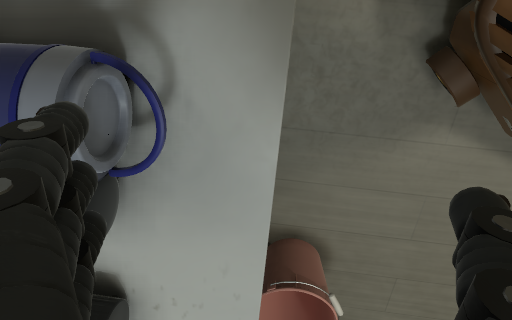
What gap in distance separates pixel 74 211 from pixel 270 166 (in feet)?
0.565

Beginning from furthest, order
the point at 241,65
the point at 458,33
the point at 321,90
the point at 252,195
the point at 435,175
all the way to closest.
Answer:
the point at 435,175 → the point at 321,90 → the point at 458,33 → the point at 252,195 → the point at 241,65

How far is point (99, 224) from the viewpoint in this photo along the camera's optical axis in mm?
140

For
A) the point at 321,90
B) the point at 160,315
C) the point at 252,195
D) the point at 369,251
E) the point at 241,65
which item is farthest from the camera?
the point at 369,251

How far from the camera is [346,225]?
3.943ft

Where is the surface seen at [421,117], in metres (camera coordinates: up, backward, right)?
(0.120, -1.004, 0.469)

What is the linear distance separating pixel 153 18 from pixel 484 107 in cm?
102.0

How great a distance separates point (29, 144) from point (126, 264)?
27.2 centimetres

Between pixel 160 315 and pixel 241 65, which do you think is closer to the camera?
pixel 241 65

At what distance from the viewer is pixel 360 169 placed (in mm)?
1099

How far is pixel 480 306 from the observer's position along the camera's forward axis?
0.080m

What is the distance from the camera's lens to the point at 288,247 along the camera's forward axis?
1197mm

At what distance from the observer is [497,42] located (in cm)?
63.2

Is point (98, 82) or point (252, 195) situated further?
point (252, 195)

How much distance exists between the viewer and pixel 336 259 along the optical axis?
127.5 cm

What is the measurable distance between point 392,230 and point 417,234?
84 millimetres

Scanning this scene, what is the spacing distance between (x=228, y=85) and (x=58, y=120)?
149 mm

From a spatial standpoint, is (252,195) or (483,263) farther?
(252,195)

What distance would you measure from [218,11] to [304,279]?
96.0cm

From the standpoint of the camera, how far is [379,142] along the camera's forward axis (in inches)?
41.39

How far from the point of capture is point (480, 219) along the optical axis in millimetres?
110

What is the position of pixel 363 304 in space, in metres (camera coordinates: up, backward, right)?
(-0.557, -1.366, 0.414)

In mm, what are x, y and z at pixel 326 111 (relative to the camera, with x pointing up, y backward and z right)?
(140, -1023, 203)
